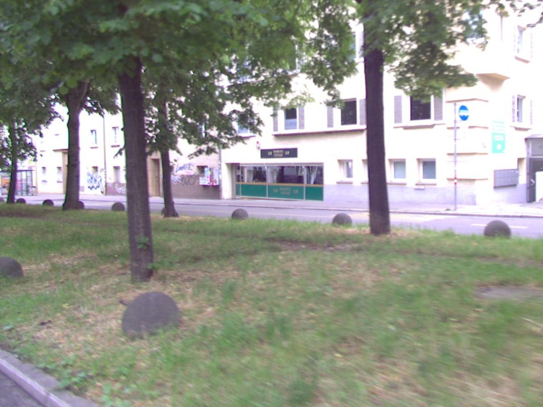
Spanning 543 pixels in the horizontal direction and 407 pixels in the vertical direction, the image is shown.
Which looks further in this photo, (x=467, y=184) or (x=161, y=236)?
(x=467, y=184)

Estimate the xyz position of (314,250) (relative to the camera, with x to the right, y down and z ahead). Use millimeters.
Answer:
(706, 733, 8273)

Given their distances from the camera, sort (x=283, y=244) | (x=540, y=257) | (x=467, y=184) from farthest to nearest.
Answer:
(x=467, y=184), (x=283, y=244), (x=540, y=257)

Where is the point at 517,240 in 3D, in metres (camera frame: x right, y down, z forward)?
(3.87, 0.58, 7.57)

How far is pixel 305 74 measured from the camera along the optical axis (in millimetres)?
12035

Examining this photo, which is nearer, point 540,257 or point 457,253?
point 540,257

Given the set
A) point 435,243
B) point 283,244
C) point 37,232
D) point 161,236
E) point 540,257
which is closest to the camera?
point 540,257

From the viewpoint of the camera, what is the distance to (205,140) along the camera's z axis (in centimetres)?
996

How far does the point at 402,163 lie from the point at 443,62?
14.9 m

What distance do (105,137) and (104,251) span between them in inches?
1413

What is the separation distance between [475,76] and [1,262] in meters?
7.96

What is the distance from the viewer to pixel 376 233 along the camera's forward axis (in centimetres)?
956

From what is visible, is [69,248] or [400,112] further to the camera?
[400,112]

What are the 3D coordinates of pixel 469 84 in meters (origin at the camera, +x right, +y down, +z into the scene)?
(2.84, -1.66, 6.89)

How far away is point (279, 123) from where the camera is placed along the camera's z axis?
26858 millimetres

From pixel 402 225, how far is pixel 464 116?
8.40 m

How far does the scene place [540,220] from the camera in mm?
13820

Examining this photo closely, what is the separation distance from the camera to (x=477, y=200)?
18480mm

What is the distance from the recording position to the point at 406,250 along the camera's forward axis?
24.4 feet

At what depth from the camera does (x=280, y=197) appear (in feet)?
88.9

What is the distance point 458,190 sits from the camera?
1895 cm

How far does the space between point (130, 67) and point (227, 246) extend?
3.88 meters

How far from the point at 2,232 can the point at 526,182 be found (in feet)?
65.1
